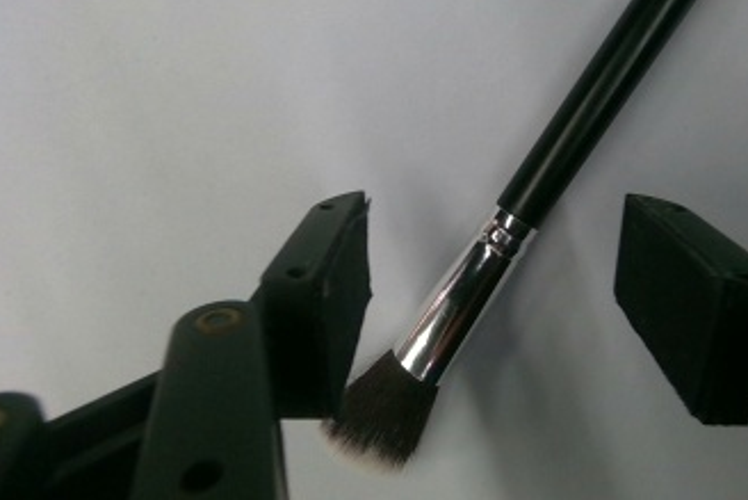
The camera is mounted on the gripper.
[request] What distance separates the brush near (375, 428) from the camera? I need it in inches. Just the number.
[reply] 5.1
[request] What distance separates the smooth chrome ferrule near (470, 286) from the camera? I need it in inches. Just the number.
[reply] 4.8
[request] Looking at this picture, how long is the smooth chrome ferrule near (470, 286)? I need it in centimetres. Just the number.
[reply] 4.7
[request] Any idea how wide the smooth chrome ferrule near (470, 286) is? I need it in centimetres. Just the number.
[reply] 1.3
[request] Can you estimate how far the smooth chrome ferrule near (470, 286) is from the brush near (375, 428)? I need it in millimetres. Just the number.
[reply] 46
